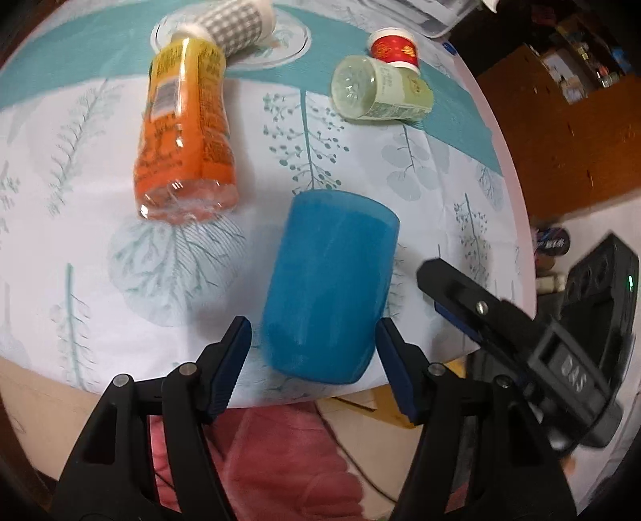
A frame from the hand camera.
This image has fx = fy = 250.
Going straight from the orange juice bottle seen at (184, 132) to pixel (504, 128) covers 104 in.
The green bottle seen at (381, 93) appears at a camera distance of 7 in.
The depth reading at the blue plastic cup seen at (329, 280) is 5 in.
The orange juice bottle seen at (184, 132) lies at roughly 4 in from the camera.
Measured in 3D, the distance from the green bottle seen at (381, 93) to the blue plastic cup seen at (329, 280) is 7 in.
